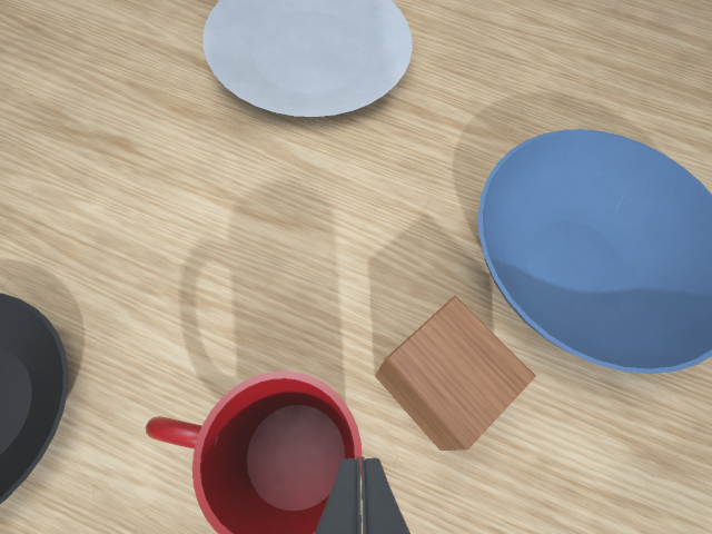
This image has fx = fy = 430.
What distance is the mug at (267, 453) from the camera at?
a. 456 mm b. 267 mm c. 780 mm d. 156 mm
b
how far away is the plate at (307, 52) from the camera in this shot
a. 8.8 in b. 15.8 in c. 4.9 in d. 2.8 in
b
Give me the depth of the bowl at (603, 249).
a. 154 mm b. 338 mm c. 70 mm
b
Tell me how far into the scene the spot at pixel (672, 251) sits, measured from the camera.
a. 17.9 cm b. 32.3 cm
b
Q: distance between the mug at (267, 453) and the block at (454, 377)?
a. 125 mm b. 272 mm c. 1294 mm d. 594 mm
a
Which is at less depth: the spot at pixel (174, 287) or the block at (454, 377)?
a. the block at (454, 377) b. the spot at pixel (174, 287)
a
